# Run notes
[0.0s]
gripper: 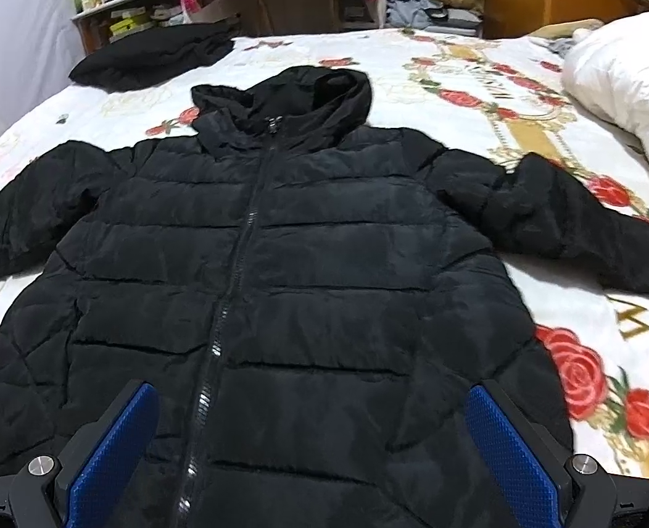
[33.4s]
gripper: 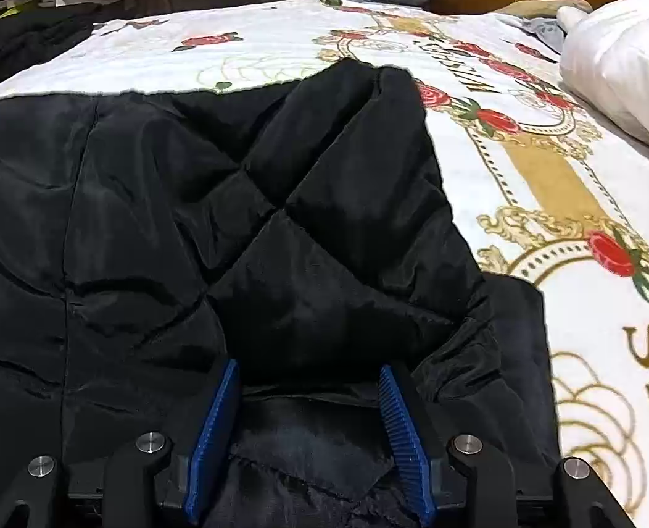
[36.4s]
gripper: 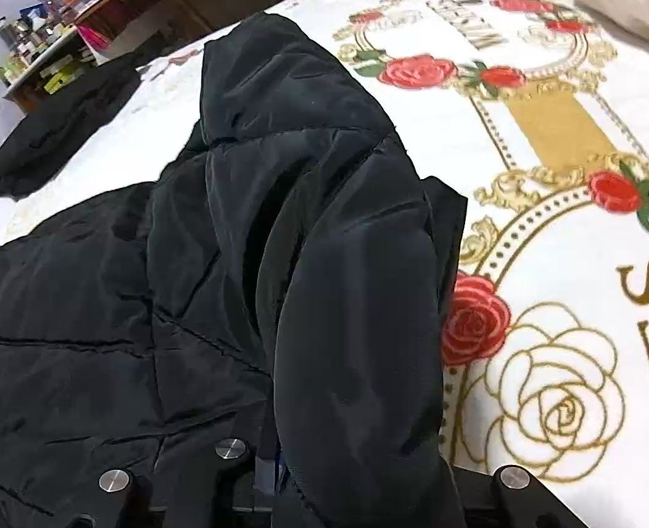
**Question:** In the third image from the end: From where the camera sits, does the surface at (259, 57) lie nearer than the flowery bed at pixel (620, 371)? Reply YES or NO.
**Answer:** NO

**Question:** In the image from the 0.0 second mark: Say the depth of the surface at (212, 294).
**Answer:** Approximately 31 cm

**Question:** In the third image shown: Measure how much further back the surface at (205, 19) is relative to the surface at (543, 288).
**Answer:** Approximately 109 cm

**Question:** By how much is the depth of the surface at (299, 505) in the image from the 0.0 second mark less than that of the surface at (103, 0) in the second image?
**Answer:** 79 cm

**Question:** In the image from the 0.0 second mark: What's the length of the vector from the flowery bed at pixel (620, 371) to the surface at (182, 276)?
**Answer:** Approximately 41 cm

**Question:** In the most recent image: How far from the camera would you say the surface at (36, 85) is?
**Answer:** Approximately 134 cm

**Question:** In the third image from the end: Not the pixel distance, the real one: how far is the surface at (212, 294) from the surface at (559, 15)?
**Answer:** Approximately 153 cm

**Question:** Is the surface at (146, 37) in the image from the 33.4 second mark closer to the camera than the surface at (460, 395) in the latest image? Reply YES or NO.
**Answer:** NO

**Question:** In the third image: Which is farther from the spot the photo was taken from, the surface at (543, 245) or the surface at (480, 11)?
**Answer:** The surface at (480, 11)

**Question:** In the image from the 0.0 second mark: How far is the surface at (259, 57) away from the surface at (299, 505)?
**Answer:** Approximately 107 cm

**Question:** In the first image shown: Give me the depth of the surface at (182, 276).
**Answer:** Approximately 32 cm

